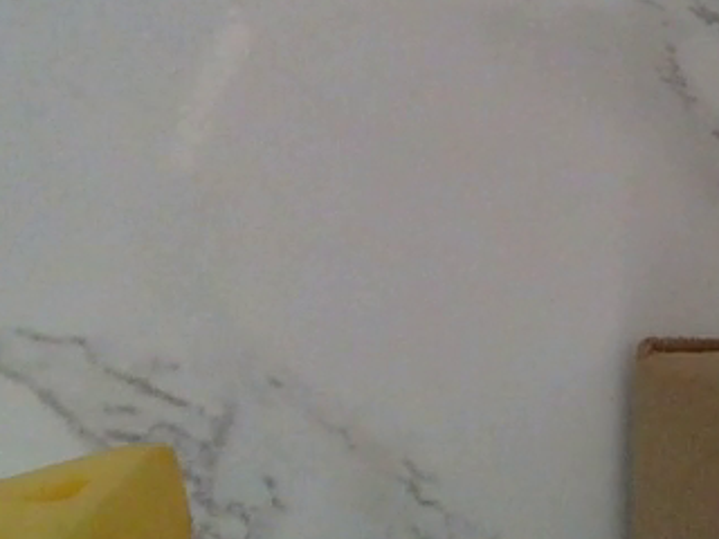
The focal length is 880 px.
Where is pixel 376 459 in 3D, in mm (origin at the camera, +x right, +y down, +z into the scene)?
(3, 30, 143)

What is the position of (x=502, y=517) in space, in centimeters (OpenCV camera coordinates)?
(2.4, 4.2, 14.9)

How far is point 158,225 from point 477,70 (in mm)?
57

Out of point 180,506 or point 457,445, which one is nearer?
point 180,506

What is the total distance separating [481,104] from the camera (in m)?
0.146

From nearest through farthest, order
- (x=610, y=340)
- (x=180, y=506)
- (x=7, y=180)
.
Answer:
1. (x=180, y=506)
2. (x=7, y=180)
3. (x=610, y=340)

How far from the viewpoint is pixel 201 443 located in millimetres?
137

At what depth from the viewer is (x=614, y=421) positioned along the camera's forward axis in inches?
6.03

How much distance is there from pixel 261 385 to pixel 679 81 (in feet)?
0.299

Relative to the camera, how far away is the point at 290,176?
139 millimetres

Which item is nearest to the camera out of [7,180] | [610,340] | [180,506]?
[180,506]

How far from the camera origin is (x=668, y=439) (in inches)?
5.46

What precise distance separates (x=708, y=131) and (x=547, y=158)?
3.4cm

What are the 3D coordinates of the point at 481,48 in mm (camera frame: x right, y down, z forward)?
(21, -37, 145)

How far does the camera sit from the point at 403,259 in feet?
0.470

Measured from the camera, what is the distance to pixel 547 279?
0.149 metres

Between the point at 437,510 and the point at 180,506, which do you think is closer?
the point at 180,506

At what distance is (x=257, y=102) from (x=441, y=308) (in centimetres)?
4.4

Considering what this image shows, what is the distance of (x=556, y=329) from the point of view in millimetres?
150

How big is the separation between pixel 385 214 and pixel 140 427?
4.9 centimetres

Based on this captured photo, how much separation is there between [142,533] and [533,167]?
0.088m

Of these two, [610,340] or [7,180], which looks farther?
[610,340]

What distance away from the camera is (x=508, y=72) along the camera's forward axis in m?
0.146
